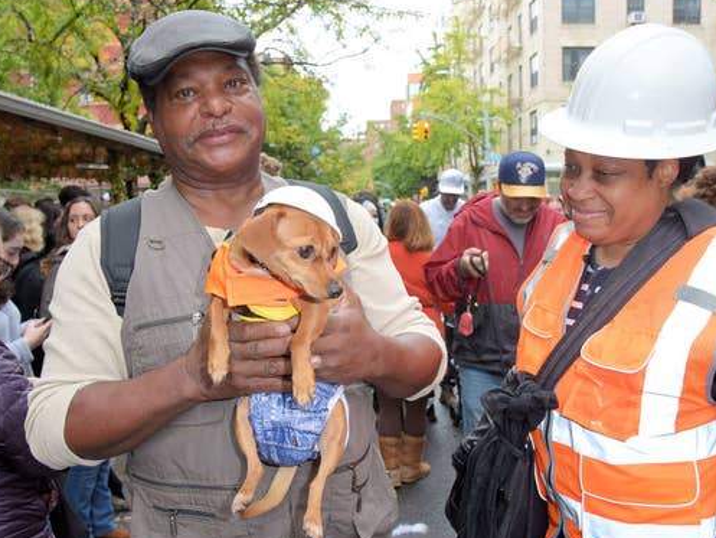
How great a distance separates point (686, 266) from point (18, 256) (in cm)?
460

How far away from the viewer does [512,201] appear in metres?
4.57

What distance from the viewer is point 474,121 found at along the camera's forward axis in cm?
4471

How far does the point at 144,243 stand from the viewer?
1.74 meters

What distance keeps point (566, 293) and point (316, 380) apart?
106cm

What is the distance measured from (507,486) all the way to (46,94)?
13.7 metres

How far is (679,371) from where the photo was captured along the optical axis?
1.76m

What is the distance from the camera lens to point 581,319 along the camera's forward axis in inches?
80.8

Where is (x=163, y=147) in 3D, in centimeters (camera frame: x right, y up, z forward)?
(-54, 34, 188)

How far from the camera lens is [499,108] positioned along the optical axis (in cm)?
4415

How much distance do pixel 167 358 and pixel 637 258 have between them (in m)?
1.37

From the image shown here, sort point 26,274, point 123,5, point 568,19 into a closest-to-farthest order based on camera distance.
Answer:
point 26,274 → point 123,5 → point 568,19

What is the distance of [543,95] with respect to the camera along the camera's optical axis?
136 ft

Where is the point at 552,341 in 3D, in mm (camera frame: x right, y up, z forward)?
(638, -237, 2193)

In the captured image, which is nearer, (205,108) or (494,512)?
(205,108)

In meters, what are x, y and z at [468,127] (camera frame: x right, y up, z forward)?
(7.36, 9.34, 44.89)

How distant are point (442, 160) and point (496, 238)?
4432cm

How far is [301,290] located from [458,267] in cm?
316

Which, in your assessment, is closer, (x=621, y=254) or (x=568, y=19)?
(x=621, y=254)

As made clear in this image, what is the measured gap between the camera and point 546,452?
7.07 ft

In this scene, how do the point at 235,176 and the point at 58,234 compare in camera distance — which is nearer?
the point at 235,176

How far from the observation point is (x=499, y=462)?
2.20 meters

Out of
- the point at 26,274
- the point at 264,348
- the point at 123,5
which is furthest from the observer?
the point at 123,5
